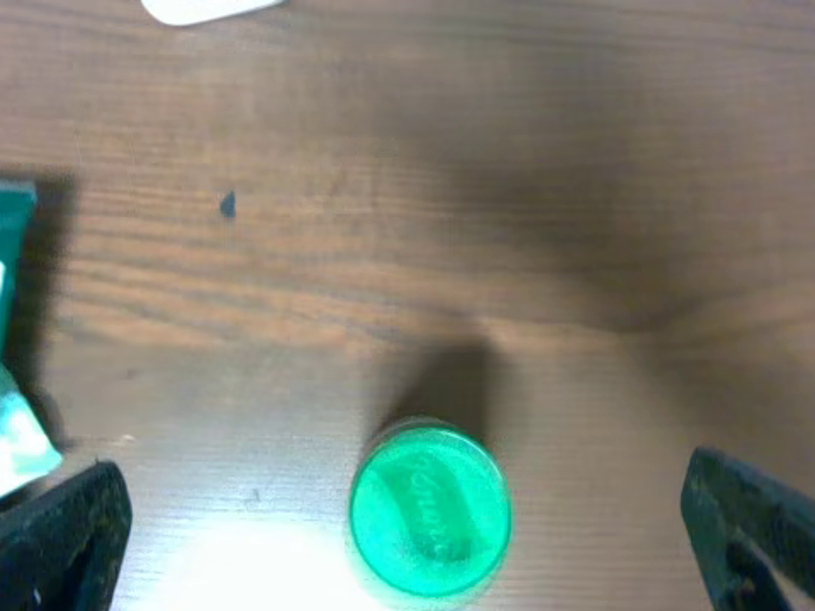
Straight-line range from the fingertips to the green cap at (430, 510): 11 cm.
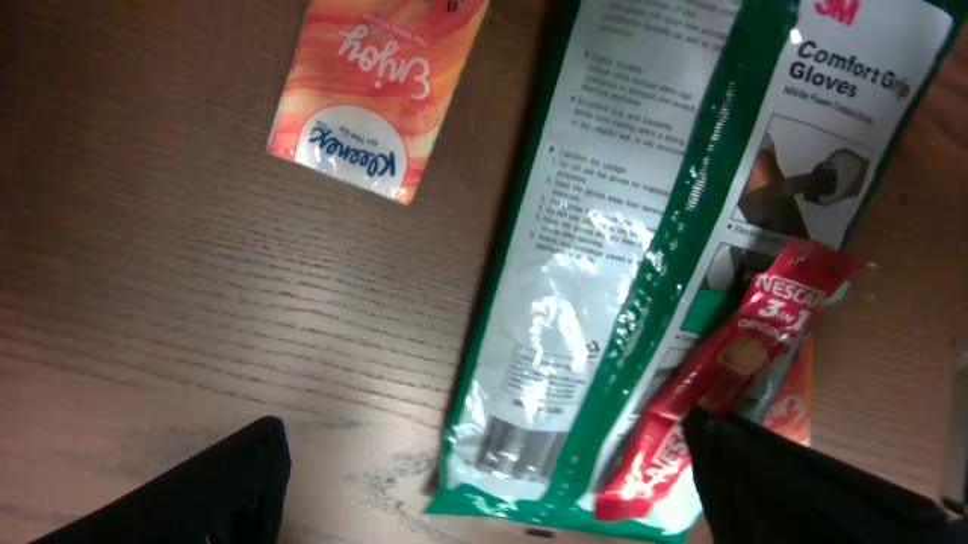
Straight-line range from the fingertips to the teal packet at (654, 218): 12 cm.
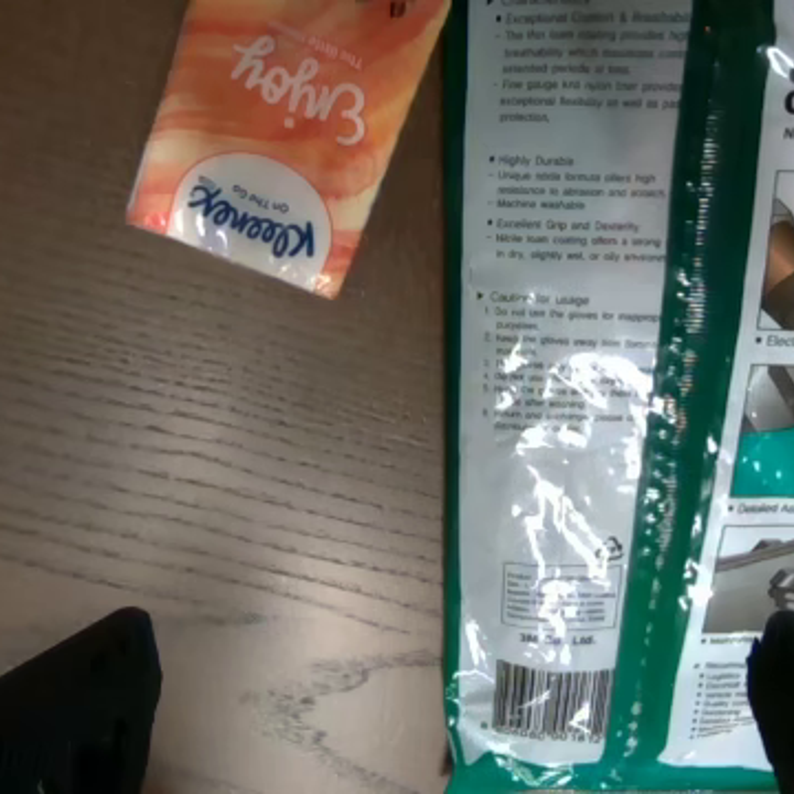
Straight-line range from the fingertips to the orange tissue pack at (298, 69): 13 cm.
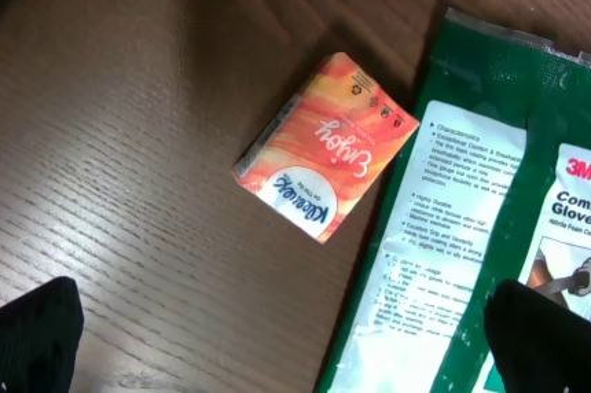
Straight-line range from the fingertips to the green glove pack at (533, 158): 18 cm.
